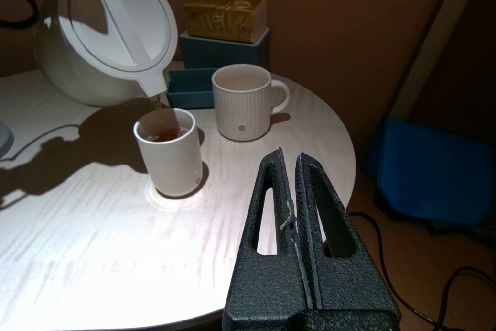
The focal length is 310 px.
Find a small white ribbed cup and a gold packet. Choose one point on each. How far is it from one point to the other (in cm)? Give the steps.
Small white ribbed cup: at (240, 112), depth ≈ 45.6 cm
Gold packet: at (222, 24), depth ≈ 56.1 cm
Gap across the image ≈ 18.7 cm
Depth gap = 56.1 - 45.6 = 10.5 cm
Straight-line distance = √(gap across the image² + depth gap²) = √(18.7² + 10.5²) = 21.4 cm
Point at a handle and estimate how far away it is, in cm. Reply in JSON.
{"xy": [285, 102], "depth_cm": 50.3}
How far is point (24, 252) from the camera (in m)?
0.351
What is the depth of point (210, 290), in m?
0.321
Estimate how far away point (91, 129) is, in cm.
52.5
